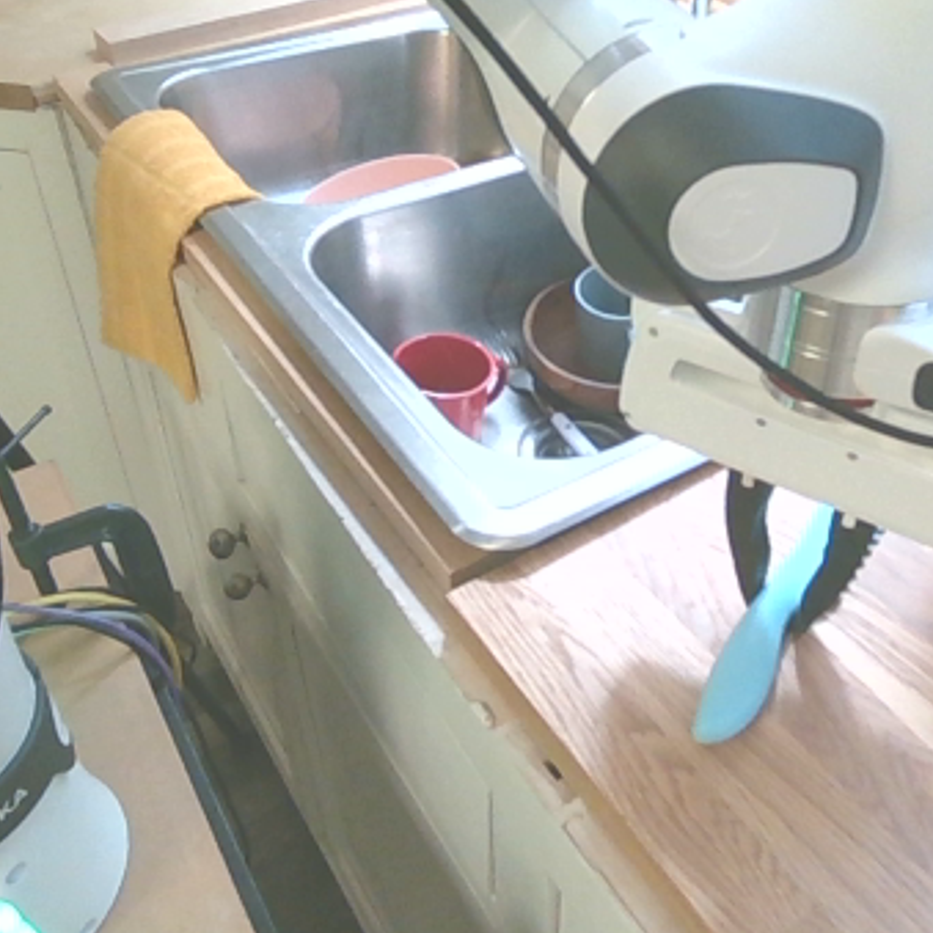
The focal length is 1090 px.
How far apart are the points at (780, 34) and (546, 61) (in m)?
0.097
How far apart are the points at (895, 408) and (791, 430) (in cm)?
6.0
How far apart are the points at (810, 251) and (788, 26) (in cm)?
7.8
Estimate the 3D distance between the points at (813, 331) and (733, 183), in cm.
10.3
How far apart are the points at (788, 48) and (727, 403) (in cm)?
19.6
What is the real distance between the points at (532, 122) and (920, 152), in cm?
14.5
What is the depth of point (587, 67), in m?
0.402
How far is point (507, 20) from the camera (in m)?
0.450
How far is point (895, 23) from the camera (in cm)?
37.4
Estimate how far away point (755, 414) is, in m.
0.514
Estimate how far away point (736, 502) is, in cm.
55.5
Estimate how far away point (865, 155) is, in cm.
37.8
